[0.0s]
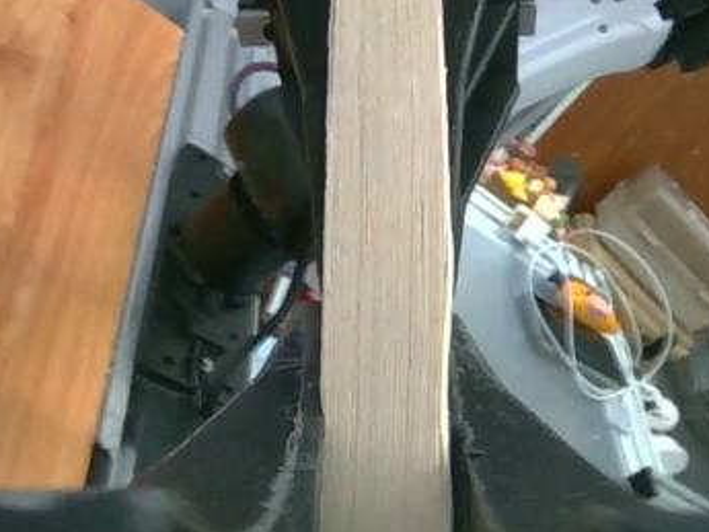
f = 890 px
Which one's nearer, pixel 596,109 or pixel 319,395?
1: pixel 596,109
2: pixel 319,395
2
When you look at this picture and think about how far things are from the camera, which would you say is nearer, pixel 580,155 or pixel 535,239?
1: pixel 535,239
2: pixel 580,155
1
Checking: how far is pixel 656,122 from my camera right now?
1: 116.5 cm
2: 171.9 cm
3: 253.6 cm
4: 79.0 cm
3
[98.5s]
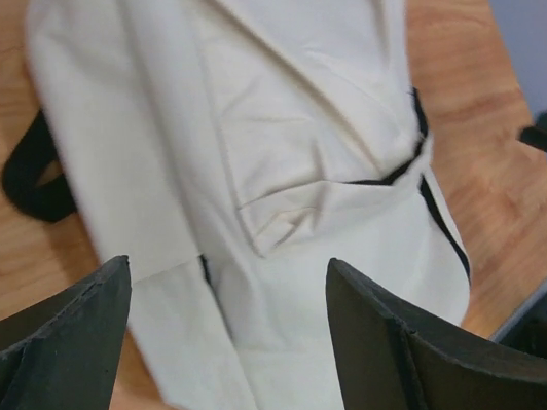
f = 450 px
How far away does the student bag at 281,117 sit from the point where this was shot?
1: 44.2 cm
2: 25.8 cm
2
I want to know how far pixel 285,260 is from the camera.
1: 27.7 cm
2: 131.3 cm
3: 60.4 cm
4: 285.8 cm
1
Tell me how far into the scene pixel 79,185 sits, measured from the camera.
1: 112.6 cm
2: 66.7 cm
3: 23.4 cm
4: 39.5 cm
3
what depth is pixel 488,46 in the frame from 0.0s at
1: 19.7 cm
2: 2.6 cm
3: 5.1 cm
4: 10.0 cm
1
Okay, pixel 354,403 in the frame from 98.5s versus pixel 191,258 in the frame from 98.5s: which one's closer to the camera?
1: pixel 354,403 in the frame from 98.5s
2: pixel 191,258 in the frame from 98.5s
1
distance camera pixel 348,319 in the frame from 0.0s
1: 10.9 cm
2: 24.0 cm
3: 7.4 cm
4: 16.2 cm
1
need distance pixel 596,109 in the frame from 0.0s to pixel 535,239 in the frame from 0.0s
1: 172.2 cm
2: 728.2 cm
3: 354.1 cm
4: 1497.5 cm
1
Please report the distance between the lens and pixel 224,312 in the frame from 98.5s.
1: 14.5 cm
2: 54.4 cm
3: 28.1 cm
3
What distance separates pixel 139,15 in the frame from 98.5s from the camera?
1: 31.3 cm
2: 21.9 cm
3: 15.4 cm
2
